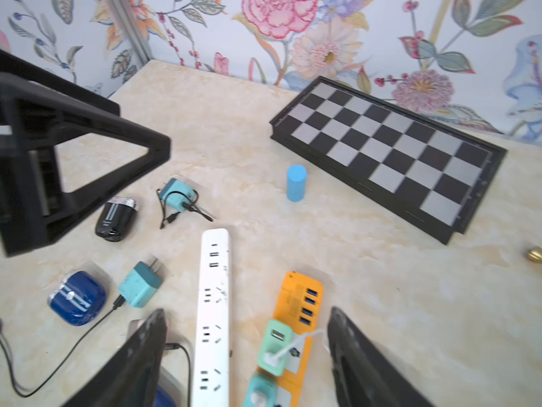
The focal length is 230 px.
How far away along the pointing direction is the teal charger at (140, 286) from the gripper fingertips (cm)? 16.6
The white power strip at (210, 394) is on the left or the right of the end effector? left
How much left-right adjustment before the fingers are lined up with the teal charger at (140, 286) (cm)? left: 14.9
How far ahead of the fingertips, in the direction they point, is the white power strip at (210, 394) (cm)? 6.7
Up or down, and how much, to bring the fingers in line with the white power strip at (210, 394) in the wrist camera picture (cm)? down: 20.2
